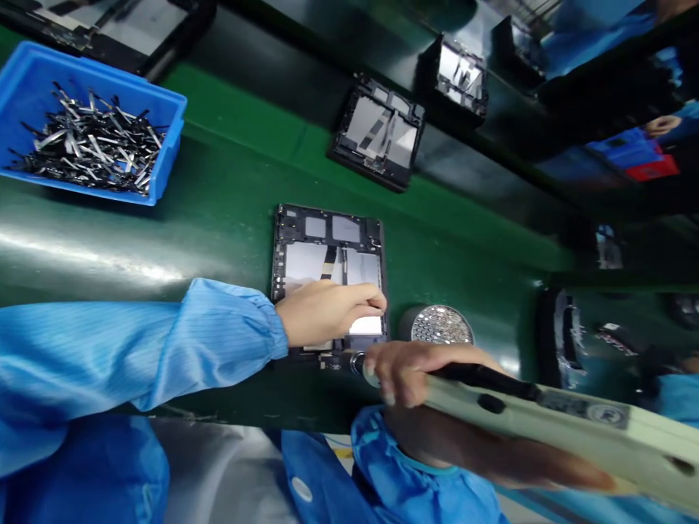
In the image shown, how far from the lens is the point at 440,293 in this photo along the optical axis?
429mm

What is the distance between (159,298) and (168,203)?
0.13 metres

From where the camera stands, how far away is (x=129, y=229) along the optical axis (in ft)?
0.54

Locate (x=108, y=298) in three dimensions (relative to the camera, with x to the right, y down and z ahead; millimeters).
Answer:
(-212, 46, 148)

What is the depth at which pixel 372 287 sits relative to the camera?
0.23 metres

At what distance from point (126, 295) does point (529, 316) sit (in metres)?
0.66

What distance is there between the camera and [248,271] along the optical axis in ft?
0.76

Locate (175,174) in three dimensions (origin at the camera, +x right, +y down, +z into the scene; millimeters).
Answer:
(-181, -130, 203)

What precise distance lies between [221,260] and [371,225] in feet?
0.69

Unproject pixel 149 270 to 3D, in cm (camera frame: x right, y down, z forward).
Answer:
(-18.2, 1.1, 16.8)

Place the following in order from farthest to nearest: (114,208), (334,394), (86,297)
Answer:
(334,394)
(114,208)
(86,297)

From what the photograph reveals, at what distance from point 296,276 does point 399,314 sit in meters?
0.18

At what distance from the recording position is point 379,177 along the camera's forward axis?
15.66 inches

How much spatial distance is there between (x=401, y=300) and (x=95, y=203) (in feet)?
1.33

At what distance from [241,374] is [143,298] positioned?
0.13 m

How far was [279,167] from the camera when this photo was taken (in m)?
0.29

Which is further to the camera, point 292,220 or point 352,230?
point 352,230

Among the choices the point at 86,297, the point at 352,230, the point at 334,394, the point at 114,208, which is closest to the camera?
the point at 86,297

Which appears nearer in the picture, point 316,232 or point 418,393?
point 418,393

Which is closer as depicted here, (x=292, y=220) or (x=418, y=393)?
(x=418, y=393)

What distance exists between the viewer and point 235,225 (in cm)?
23.3

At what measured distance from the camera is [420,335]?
1.189 ft

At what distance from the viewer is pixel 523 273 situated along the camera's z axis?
0.59m
